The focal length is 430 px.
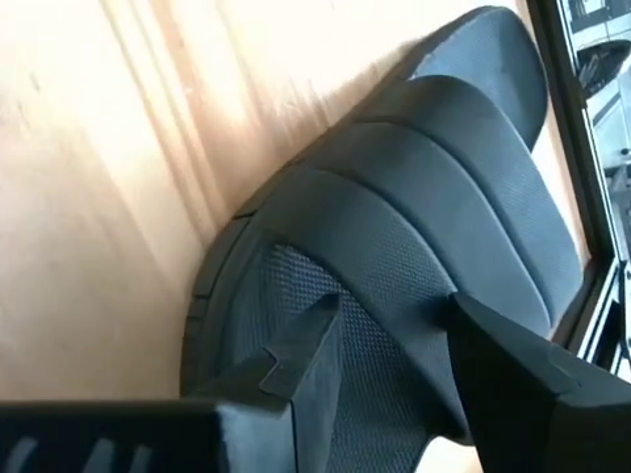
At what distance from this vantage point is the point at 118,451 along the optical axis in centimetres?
3.8

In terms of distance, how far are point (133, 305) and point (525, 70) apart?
227mm

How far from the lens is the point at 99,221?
0.11m

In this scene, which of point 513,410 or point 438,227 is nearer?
point 513,410

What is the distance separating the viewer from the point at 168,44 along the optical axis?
0.392 ft

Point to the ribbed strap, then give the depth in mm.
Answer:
[459, 184], 119 mm

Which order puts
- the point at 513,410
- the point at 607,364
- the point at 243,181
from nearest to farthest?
the point at 513,410 → the point at 243,181 → the point at 607,364

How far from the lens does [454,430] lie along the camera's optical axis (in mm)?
112

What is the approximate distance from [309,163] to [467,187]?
0.05 metres

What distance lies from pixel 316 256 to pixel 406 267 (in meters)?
0.02

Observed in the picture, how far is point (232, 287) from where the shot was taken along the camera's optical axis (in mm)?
108

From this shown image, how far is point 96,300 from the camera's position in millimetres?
104

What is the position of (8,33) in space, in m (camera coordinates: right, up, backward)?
(-0.065, 0.043, -0.097)

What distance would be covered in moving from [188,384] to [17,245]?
0.162 ft

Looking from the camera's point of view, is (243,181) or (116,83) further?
(243,181)

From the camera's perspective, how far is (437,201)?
0.374ft

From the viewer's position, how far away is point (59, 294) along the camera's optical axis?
0.10 metres

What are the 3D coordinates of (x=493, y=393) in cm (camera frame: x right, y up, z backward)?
(3.3, -2.9, -7.5)
